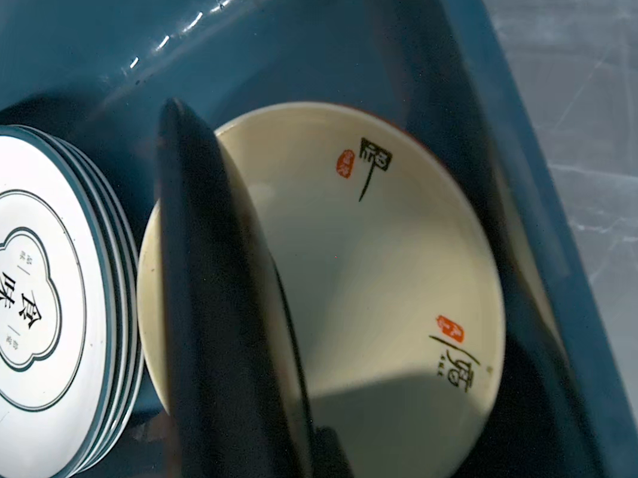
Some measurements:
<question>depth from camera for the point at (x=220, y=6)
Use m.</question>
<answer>Approximately 0.181 meters.</answer>
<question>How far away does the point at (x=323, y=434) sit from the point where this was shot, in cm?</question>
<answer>Approximately 9.3 centimeters.</answer>
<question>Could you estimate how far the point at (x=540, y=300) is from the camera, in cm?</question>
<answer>Approximately 9.5 centimeters.</answer>
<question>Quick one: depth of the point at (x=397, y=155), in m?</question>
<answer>Approximately 0.145 meters.</answer>
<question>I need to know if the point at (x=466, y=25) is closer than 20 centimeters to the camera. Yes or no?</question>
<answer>Yes.</answer>
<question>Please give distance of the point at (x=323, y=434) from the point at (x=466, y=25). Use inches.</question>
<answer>Approximately 3.6 inches.</answer>
